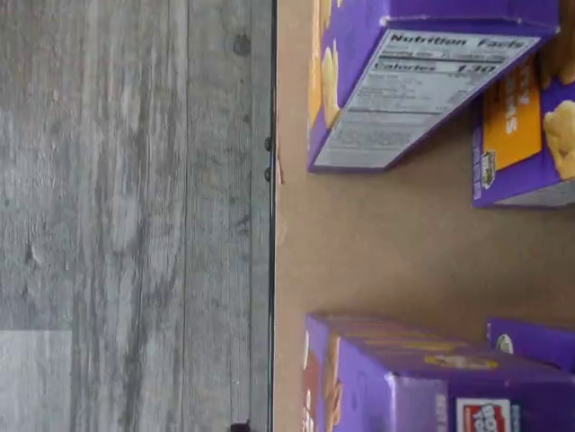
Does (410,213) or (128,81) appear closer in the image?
(410,213)

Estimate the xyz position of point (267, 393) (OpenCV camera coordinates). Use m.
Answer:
(-0.020, 0.118, 0.382)

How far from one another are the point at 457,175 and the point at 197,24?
222 millimetres

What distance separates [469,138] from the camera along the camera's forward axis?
33.9 centimetres

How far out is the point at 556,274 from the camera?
1.102 ft

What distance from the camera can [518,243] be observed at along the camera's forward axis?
336 millimetres

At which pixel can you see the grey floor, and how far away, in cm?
[107, 198], 38.9 cm

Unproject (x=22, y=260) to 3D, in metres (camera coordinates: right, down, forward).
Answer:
(-0.190, 0.024, 0.380)

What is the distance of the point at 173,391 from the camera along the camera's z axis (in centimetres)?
38.1

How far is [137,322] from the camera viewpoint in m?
0.383

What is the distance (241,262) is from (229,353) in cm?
6.5

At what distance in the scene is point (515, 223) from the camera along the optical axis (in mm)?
337

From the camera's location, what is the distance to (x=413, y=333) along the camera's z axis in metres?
0.219

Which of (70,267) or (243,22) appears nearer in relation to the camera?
(70,267)

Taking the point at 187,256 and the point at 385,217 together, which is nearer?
the point at 385,217

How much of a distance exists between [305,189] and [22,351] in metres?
0.226

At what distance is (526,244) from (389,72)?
0.694 feet

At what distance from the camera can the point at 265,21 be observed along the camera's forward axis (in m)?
0.411
